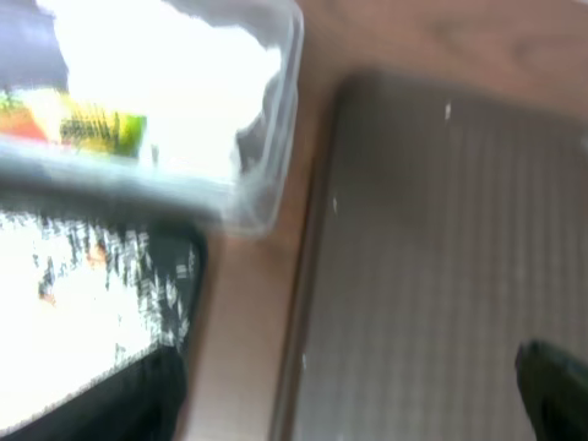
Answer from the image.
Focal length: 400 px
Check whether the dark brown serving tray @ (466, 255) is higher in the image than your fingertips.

yes

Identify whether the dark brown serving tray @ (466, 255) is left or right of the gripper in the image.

right

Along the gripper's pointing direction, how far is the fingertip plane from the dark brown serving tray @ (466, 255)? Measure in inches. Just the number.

8.9

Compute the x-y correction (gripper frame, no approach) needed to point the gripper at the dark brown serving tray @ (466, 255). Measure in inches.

right 4.0, then down 4.2

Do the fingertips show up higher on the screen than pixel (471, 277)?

no

